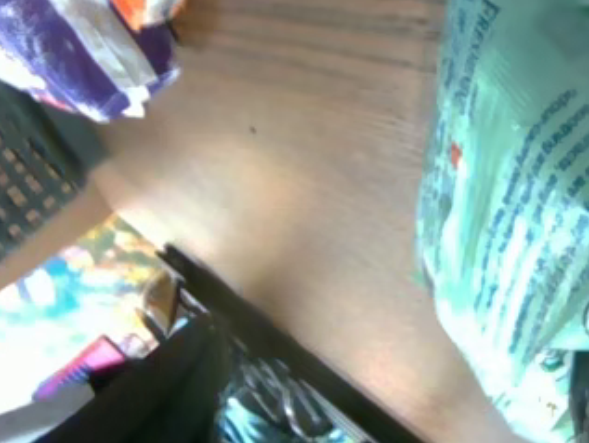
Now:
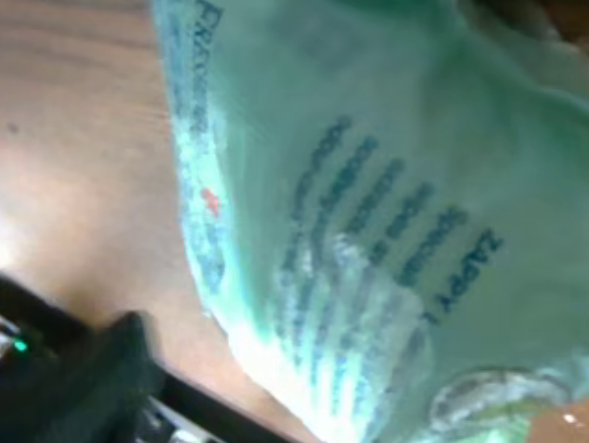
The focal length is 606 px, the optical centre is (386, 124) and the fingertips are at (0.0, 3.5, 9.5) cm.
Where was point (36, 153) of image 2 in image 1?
[268, 153]
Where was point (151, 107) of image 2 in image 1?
[385, 114]
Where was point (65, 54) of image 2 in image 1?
[320, 68]
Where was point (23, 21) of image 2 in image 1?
[291, 40]
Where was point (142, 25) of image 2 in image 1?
[396, 43]
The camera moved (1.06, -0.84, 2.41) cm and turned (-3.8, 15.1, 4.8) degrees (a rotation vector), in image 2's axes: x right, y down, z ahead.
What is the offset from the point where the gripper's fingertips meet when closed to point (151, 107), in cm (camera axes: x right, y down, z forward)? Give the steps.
In image 1: (385, 114)
Lens distortion: small
With the camera's turn undone = (385, 114) rotated by (3.8, -15.1, -4.8) degrees = (219, 79)
Shift in x = 219 - 151 = 68 px
Pixels from centre = 219 - 386 = -167 px
Depth = (focal length · move right - pixels from centre · move ahead) / shift = (606 · 1.06 - (-167) · 2.41) / 68 = (642.36 - (-402.47)) / 68 = 1044.83 / 68 = 15.4 cm
Right of the camera = (x - centre x) · depth / focal length = (151 - 386) · 15.4 / 606 = -6.0 cm
Down from the camera = (y - centre y) · depth / focal length = (107 - 124) · 15.4 / 606 = -0.4 cm
From the fingertips = (right, down, depth) - fingertips = (-6.0, -0.4, 15.4) - (0.0, 3.5, 9.5) = (-6.0, -3.9, 5.9) cm
Between the fingers? no
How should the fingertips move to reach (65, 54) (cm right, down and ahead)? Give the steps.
In image 1: (320, 68)
Lens distortion: small
With the camera's turn undone = (320, 68) rotated by (3.8, -15.1, -4.8) degrees = (142, 35)
Shift in x = 142 - 65 = 77 px
Pixels from centre = 142 - 386 = -244 px
Depth = (focal length · move right - pixels from centre · move ahead) / shift = (606 · 1.06 - (-244) · 2.41) / 77 = (642.36 - (-588.04)) / 77 = 1230.4 / 77 = 16.0 cm
Right of the camera = (x - centre x) · depth / focal length = (65 - 386) · 16.0 / 606 = -8.5 cm
Down from the camera = (y - centre y) · depth / focal length = (54 - 124) · 16.0 / 606 = -1.8 cm
From the fingertips = (right, down, depth) - fingertips = (-8.5, -1.8, 16.0) - (0.0, 3.5, 9.5) = (-8.5, -5.3, 6.5) cm
Between the fingers? no
